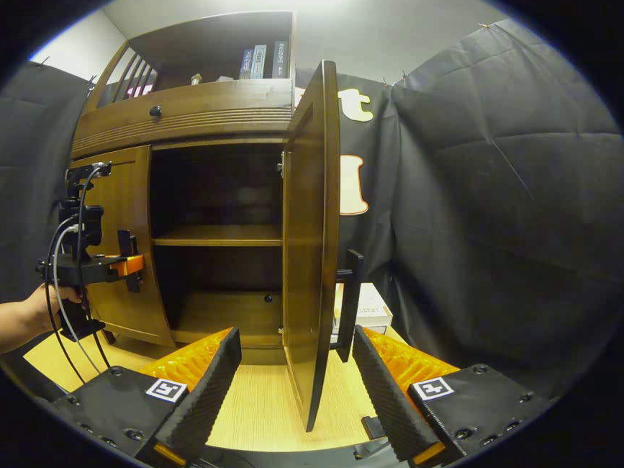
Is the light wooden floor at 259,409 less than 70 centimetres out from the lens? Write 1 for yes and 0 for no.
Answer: 1
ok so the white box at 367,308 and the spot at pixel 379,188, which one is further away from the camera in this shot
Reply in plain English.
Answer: The spot at pixel 379,188 is further away.
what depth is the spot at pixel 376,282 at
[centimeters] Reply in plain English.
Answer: Maybe 114.8 centimetres.
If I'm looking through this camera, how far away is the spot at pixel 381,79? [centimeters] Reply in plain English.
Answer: Approximately 117.1 centimetres.
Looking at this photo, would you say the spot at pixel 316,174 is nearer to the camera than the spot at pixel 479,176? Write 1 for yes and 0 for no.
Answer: 1
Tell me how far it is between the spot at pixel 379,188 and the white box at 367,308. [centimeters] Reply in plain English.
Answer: It comes to 70.0 centimetres.
